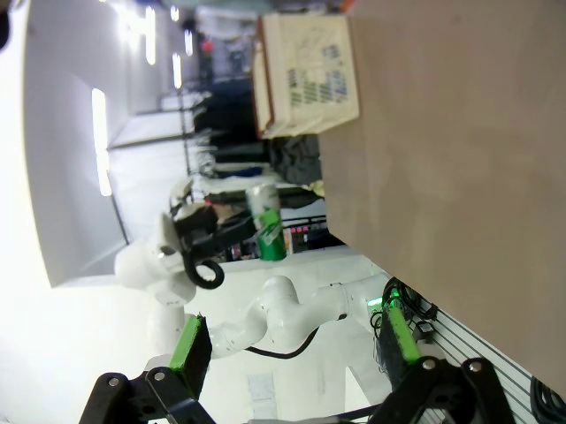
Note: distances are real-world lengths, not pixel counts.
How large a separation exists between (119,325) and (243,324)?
1090mm

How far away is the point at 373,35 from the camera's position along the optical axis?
21.13 inches

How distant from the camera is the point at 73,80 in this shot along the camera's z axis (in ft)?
6.899

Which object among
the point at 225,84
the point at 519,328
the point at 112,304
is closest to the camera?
the point at 519,328

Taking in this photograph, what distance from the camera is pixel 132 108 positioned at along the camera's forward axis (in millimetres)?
2329

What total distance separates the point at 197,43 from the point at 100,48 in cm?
83.6

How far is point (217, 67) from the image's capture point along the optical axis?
7.788 ft

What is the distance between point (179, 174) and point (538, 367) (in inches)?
87.06

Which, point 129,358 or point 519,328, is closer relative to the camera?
point 519,328

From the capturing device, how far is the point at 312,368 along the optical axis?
1590 millimetres

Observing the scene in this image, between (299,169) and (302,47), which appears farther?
(299,169)

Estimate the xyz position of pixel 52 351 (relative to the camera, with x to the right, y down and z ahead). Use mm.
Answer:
(-1485, 835, 1549)

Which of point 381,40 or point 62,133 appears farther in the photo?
point 62,133

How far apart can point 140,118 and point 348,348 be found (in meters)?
2.257

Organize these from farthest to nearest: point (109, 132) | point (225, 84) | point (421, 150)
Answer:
point (109, 132) → point (225, 84) → point (421, 150)

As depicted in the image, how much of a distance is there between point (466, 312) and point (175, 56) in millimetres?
2691

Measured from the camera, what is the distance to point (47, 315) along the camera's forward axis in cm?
152.0

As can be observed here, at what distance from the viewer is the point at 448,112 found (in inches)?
14.68

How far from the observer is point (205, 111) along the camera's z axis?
5.868ft

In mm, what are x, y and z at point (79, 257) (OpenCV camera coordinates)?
(-1519, 276, 2020)

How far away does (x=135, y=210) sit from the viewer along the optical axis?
2.134m

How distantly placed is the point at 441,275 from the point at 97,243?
8.293 feet

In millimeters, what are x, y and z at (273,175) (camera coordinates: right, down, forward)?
(-72, -257, 1839)
